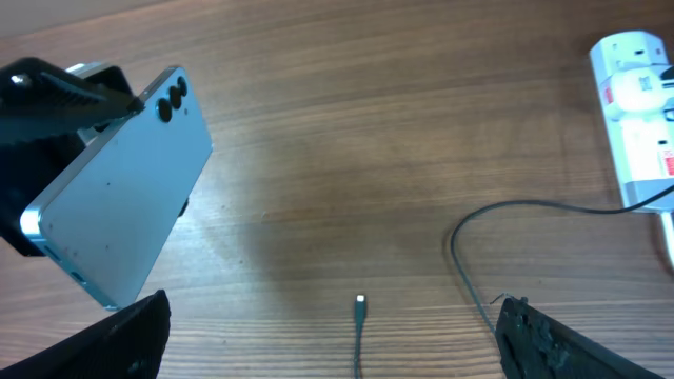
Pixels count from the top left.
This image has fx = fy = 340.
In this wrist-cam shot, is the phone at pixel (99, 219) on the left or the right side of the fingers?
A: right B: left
B
